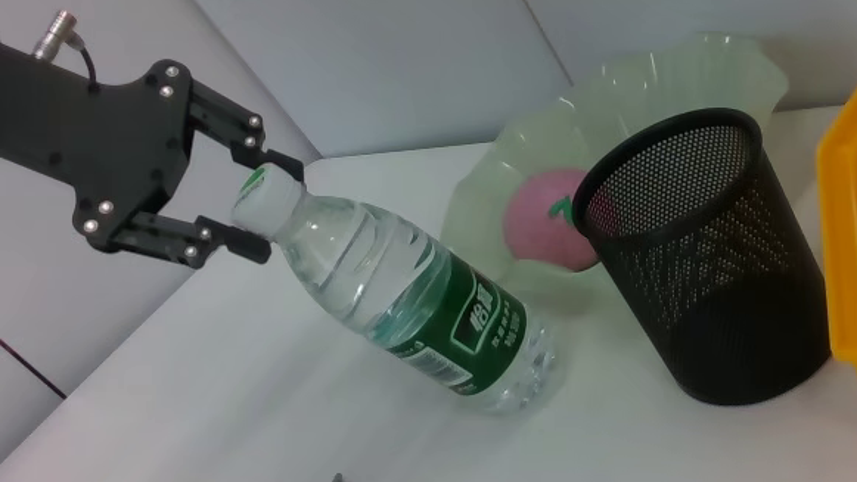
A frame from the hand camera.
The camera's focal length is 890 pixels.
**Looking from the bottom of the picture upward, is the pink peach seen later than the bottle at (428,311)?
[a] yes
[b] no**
a

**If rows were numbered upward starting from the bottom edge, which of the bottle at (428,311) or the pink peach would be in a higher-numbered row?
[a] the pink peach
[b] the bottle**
a

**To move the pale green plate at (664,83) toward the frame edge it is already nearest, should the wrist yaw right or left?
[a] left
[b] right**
a

